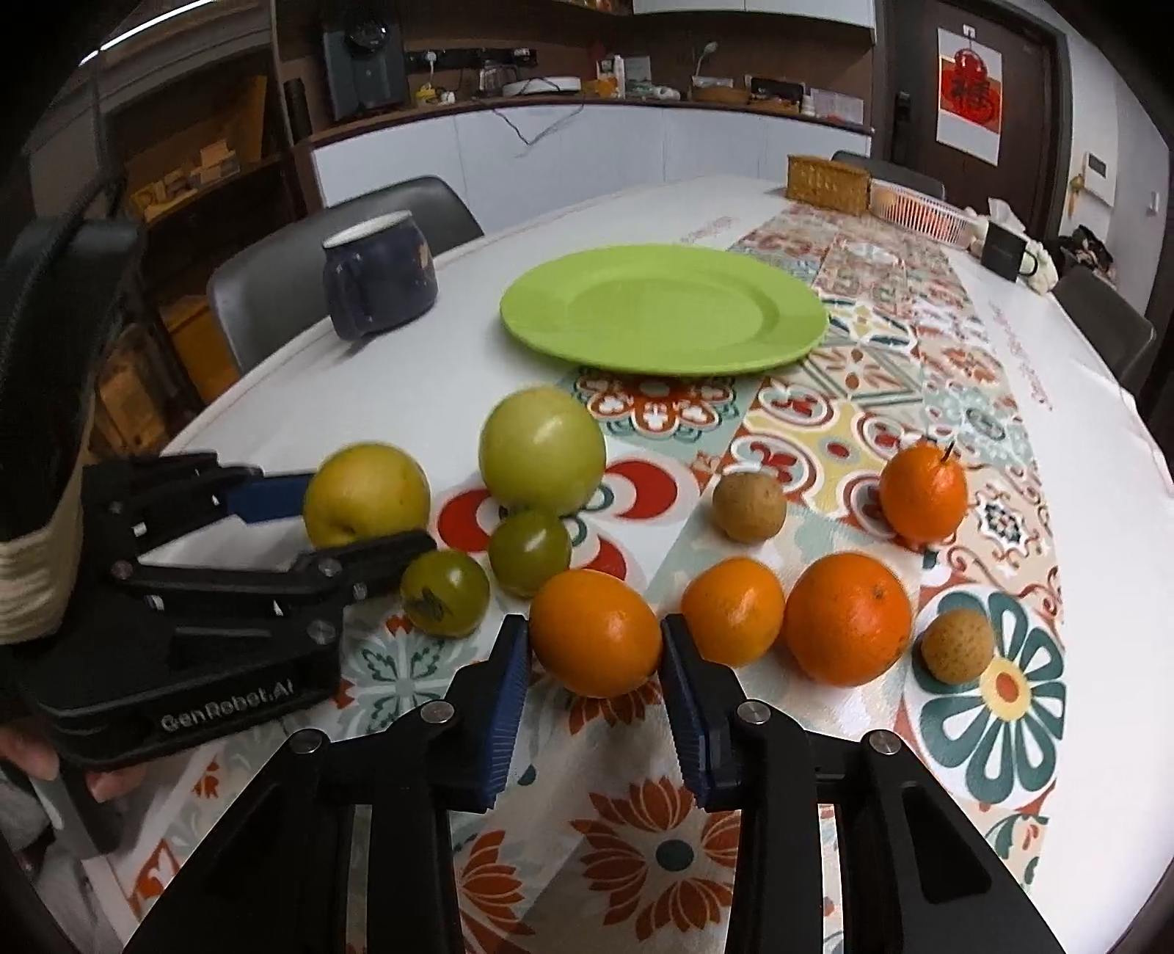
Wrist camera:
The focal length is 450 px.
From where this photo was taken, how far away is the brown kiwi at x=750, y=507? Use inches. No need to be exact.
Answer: Approximately 6 inches.
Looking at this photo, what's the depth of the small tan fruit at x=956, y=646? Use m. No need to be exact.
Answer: Approximately 0.10 metres.
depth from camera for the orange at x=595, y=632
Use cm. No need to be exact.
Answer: It's roughly 10 centimetres from the lens.
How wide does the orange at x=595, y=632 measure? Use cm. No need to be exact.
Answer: The orange at x=595, y=632: about 4 centimetres.
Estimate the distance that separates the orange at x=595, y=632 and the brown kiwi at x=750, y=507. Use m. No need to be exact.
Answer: ~0.07 metres
